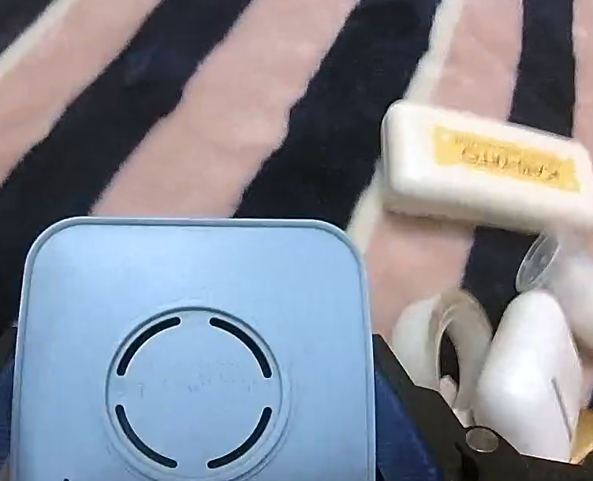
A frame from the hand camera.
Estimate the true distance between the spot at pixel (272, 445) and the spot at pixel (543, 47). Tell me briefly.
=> I'd say 20.3 cm.
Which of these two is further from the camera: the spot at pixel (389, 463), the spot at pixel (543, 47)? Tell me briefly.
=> Farther: the spot at pixel (543, 47)
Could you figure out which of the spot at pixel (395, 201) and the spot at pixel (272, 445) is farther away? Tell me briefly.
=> The farther one is the spot at pixel (395, 201).
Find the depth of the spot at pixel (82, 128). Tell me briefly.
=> The depth is 14.1 cm.
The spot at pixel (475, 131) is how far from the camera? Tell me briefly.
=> The camera is 14.7 cm from the spot at pixel (475, 131).
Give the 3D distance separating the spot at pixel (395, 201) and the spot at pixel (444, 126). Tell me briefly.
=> My estimate is 2.9 cm.
